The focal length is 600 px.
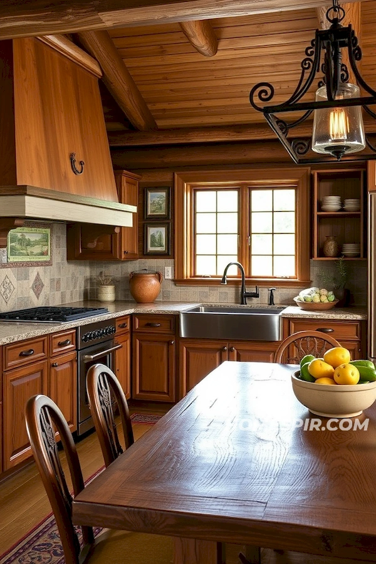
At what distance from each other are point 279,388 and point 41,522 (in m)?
1.52

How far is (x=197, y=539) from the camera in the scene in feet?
5.01

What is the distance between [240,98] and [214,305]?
188cm

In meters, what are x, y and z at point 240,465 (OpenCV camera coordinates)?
(0.15, 0.53, 1.74)

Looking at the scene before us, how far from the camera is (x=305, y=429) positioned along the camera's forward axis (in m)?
2.07

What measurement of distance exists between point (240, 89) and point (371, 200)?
1.49 m

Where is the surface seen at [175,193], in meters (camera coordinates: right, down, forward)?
(-0.12, -0.87, 5.86)

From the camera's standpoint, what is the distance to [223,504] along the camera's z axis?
1.47m

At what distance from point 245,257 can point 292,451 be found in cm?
403

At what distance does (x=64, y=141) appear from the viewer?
13.9ft

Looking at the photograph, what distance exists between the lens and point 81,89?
4598mm

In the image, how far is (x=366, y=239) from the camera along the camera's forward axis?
17.0 feet

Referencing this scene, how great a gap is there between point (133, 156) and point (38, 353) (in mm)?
2554

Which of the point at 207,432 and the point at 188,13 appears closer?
the point at 207,432

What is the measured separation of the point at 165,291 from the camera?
599 cm

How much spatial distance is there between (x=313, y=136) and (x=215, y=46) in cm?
317

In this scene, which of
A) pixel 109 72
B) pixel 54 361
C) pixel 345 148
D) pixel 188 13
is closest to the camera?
pixel 345 148

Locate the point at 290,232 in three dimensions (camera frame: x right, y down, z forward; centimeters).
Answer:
(97, -47, 571)

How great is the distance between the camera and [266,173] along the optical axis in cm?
557

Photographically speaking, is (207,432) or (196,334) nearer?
(207,432)

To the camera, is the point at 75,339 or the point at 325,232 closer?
the point at 75,339

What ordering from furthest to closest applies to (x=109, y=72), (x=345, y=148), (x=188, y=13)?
1. (x=109, y=72)
2. (x=188, y=13)
3. (x=345, y=148)

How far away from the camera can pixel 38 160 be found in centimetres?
385
